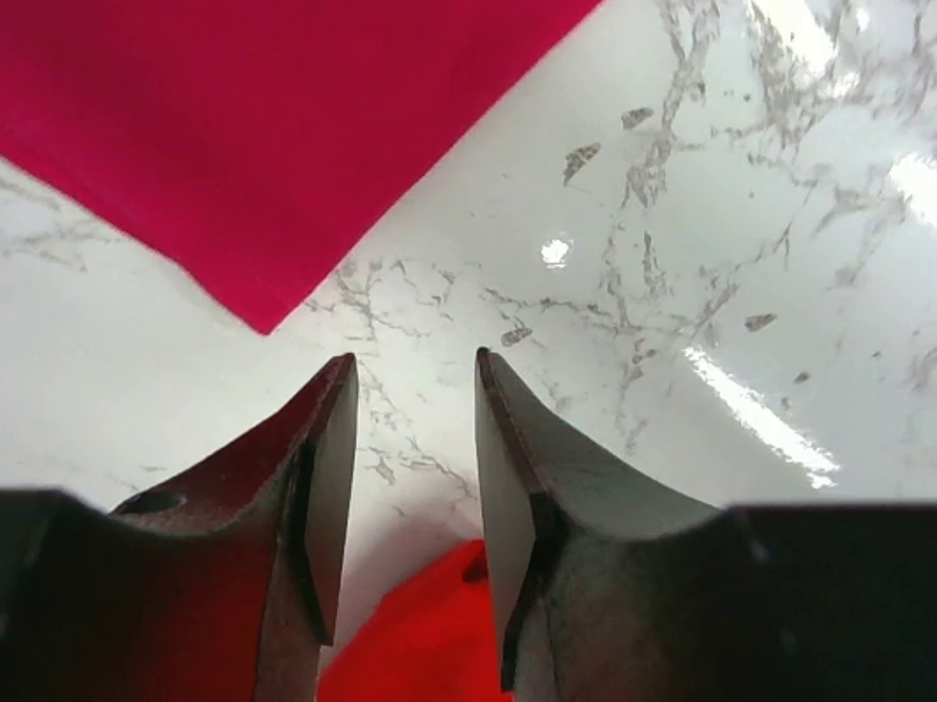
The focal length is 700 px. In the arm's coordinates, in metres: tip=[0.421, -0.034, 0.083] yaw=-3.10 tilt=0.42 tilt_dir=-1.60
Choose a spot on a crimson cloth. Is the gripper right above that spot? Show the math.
Crimson cloth: at (232, 48)
Spot straight below the gripper: (408, 239)
Offset right in the picture ~ -0.046 m
Offset up in the picture ~ 0.058 m
Picture right, in the arm's axes = (cos(yaw), sin(yaw)) = (cos(-3.10), sin(-3.10)) = (-0.999, -0.042)
Picture up, in the arm's axes = (-sin(yaw), cos(yaw)) = (0.042, -0.999)
Move = offset right * picture right + offset up * picture up = -0.046 * (-0.999, -0.042) + 0.058 * (0.042, -0.999) = (0.048, -0.056) m
Target = tip + move = (0.421, -0.034) + (0.048, -0.056) = (0.469, -0.090) m
Distance to move = sqrt(0.048**2 + (-0.056)**2) = 0.074 m
Lined up (within 0.02 m)? 0.074 >= 0.02, so no
